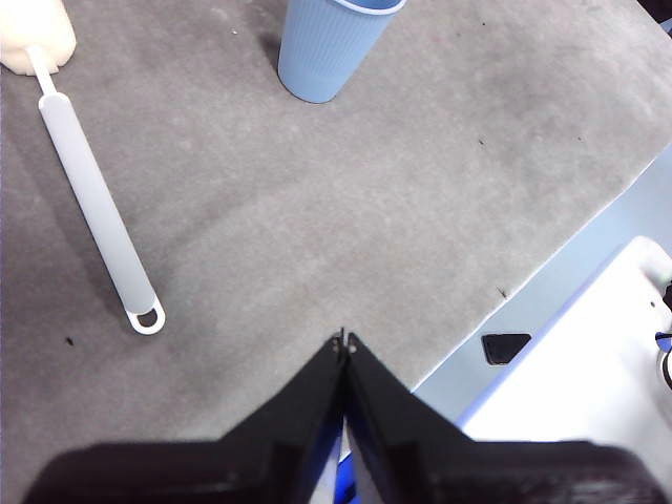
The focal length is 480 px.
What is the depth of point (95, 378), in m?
0.27
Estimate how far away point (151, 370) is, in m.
0.28
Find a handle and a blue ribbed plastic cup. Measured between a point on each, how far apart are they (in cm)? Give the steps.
Handle: at (97, 204), depth ≈ 29.0 cm
Blue ribbed plastic cup: at (330, 36), depth ≈ 34.2 cm
Difference across the image ≈ 18.8 cm
Depth difference = 34.2 - 29.0 = 5.2 cm
Straight-line distance = √(difference across the image² + depth difference²) = √(18.8² + 5.2²) = 19.5 cm
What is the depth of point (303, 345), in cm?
31.8
